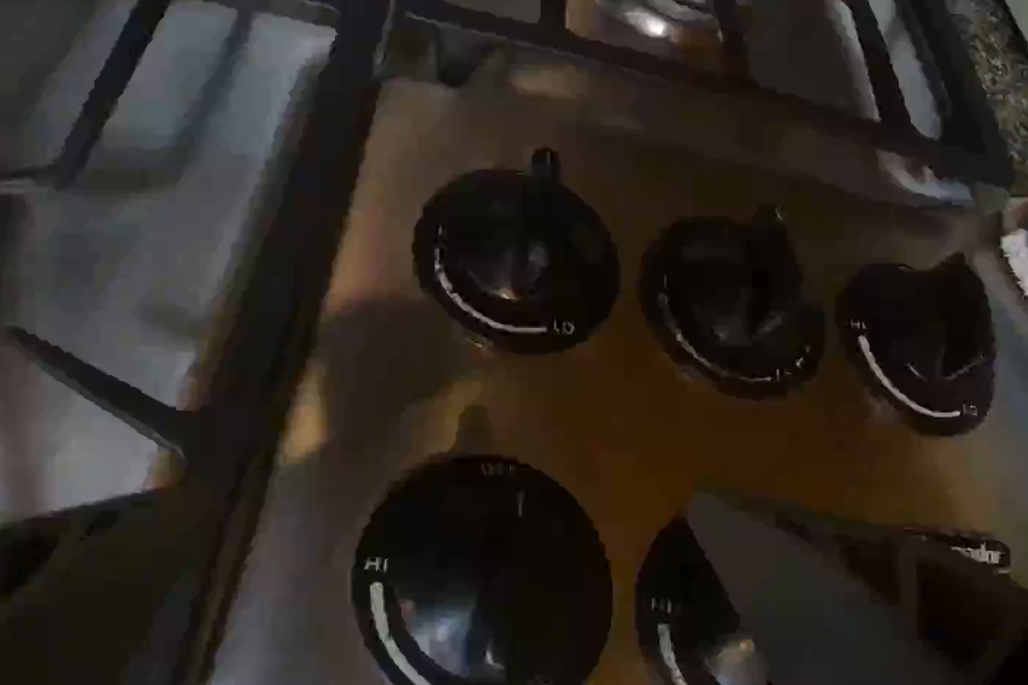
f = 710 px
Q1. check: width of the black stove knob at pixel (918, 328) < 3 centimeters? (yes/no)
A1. no

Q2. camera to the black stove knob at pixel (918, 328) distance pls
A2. Estimated at 0.231 meters.

